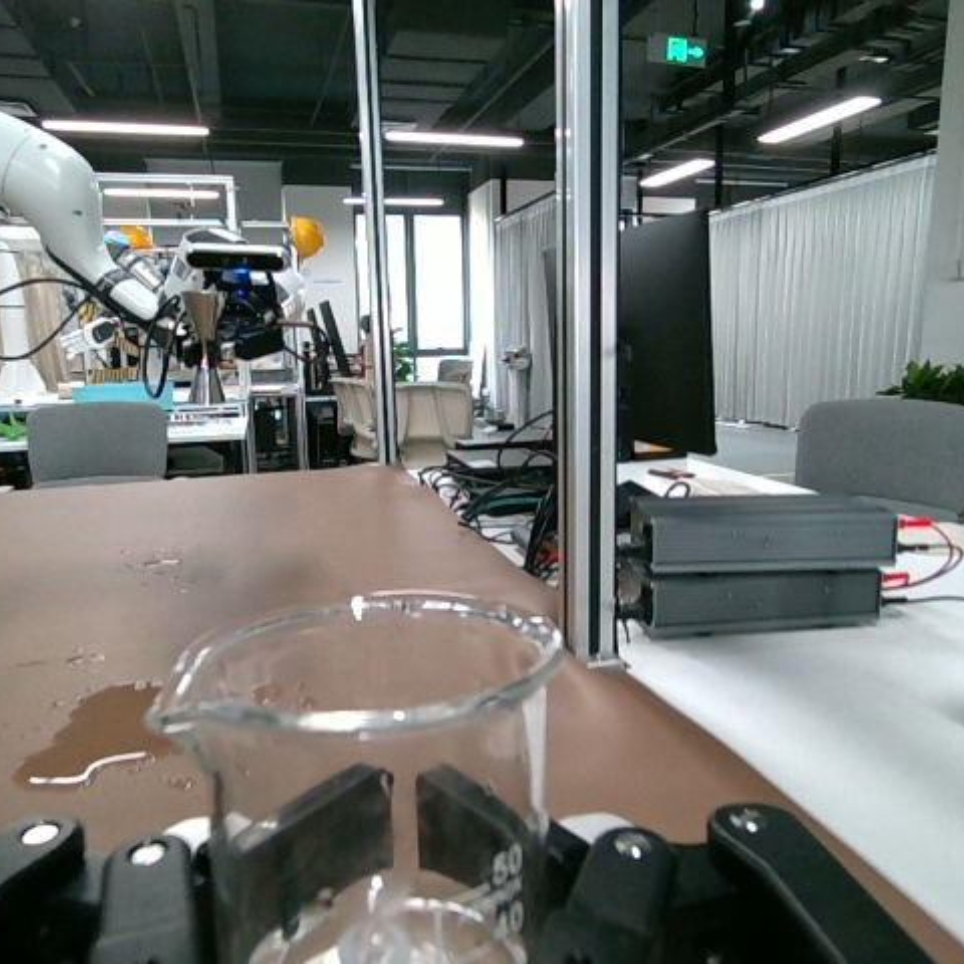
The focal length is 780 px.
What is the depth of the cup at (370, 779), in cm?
10.1
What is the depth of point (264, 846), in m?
0.095
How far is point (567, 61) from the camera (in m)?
0.566
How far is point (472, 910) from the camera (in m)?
0.093
